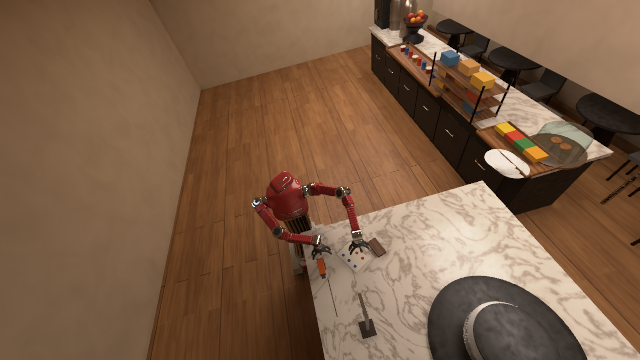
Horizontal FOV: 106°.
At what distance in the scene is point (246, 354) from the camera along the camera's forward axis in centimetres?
247.3

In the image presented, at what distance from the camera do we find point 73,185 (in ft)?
7.687

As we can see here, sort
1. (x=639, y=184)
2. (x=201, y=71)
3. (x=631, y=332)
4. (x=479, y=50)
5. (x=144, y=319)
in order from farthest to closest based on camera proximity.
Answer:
1. (x=201, y=71)
2. (x=479, y=50)
3. (x=639, y=184)
4. (x=144, y=319)
5. (x=631, y=332)

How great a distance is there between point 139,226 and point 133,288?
72.5 cm

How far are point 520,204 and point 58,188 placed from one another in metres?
4.624

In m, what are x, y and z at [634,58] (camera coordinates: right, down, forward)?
(3.018, -1.166, 2.350)

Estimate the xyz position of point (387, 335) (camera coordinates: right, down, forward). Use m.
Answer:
(0.448, 1.033, 1.627)

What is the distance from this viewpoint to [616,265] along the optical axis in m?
2.445

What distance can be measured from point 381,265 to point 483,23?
4290 millimetres

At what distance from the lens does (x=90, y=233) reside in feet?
7.795

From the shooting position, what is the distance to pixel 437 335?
155.6cm

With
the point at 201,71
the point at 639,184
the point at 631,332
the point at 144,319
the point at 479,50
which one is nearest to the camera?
the point at 631,332

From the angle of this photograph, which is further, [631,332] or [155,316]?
[155,316]

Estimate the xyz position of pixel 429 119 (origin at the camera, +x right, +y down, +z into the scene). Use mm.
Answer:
(1677, -926, 3751)

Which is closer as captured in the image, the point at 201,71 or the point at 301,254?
the point at 301,254

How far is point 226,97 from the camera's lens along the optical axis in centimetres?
598.3

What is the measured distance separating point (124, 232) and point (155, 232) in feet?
1.666

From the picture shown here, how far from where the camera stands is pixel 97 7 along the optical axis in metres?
3.386

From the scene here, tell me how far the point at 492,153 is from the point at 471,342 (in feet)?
5.794

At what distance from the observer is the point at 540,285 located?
166.6 cm

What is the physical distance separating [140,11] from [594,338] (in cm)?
707.9

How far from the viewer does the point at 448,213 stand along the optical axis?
211.2 cm
